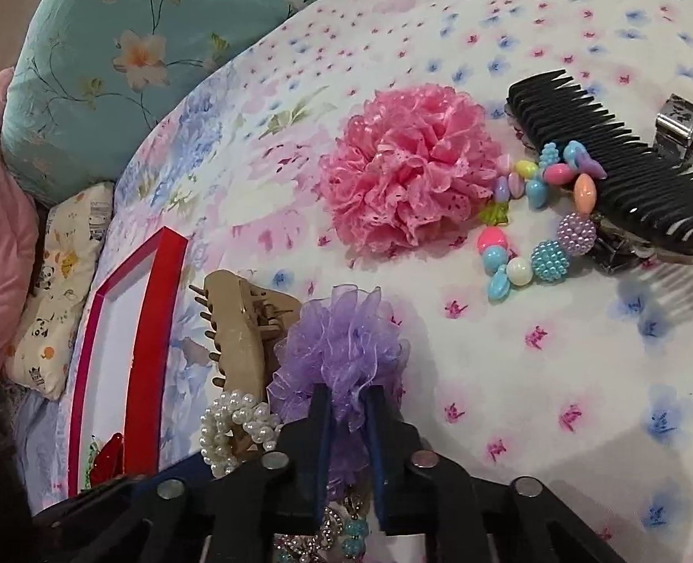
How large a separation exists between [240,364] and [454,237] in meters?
0.114

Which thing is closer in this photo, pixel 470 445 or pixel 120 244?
pixel 470 445

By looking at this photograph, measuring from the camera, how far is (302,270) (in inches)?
7.46

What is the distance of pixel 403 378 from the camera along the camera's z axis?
12.4cm

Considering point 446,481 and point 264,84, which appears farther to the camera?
point 264,84

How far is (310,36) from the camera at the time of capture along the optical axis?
1.015 ft

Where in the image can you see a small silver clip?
[678,121]

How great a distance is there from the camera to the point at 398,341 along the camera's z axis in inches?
4.84

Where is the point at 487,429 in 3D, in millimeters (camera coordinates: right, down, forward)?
(45, 46, 94)

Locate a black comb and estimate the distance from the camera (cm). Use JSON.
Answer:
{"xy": [615, 165], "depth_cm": 8.5}

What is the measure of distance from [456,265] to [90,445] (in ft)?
1.427

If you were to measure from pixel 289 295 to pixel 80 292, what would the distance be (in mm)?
583

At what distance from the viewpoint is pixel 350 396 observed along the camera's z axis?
0.114 metres

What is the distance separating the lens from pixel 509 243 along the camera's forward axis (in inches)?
4.65

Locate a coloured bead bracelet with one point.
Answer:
[531, 237]

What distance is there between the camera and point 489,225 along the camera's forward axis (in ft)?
0.417

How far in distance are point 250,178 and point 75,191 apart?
0.626m

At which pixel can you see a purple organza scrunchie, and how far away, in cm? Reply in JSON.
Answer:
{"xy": [337, 341], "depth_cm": 12.7}

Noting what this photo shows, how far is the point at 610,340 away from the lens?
0.078 metres

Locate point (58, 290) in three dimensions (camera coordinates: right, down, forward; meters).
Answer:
(-0.598, 0.006, 0.523)

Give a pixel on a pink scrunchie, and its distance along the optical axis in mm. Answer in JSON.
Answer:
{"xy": [405, 169], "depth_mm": 131}

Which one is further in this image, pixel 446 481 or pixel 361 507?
pixel 361 507
